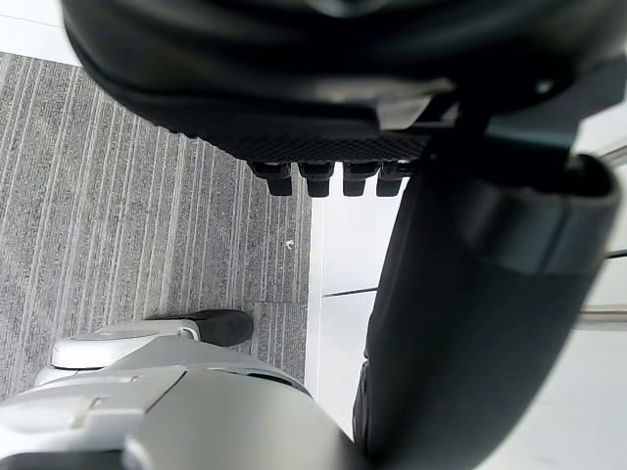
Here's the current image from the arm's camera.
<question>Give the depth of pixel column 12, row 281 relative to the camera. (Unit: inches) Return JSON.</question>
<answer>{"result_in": 19.0}</answer>
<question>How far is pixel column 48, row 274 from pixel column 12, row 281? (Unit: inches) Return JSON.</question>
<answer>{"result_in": 2.2}</answer>
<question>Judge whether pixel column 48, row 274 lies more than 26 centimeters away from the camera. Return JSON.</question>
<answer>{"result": true}</answer>
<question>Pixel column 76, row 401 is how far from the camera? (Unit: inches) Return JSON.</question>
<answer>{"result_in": 3.0}</answer>
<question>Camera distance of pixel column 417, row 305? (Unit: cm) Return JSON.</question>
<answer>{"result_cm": 5.2}</answer>
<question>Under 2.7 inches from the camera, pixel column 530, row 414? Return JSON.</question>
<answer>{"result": false}</answer>
